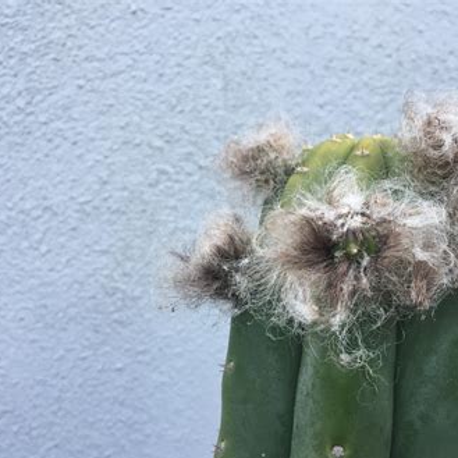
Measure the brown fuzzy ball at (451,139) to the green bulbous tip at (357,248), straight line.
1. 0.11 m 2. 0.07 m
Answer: 2. 0.07 m
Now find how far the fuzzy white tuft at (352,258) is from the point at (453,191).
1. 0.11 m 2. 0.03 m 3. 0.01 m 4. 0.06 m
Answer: 4. 0.06 m
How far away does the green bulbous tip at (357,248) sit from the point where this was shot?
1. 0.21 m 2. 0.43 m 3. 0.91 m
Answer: 2. 0.43 m
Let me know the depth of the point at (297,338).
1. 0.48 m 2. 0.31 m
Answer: 1. 0.48 m
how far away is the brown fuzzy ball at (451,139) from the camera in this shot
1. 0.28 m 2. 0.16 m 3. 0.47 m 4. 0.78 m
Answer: 3. 0.47 m
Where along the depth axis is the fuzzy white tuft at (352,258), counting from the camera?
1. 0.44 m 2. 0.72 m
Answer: 1. 0.44 m
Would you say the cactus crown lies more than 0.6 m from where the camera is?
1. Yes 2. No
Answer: 2. No
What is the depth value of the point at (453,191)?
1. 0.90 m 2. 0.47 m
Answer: 2. 0.47 m
